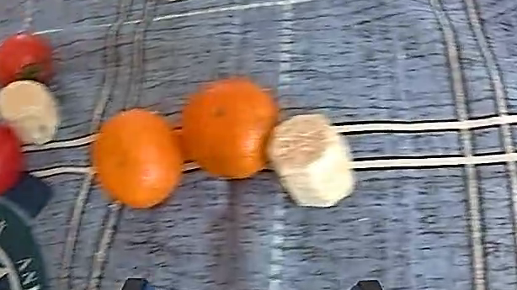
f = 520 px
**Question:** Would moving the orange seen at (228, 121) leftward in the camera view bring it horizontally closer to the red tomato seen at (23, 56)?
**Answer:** yes

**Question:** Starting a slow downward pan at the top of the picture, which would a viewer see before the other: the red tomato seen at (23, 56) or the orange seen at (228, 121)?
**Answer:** the red tomato

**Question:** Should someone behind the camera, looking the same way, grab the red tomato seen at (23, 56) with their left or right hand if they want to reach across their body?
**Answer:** right

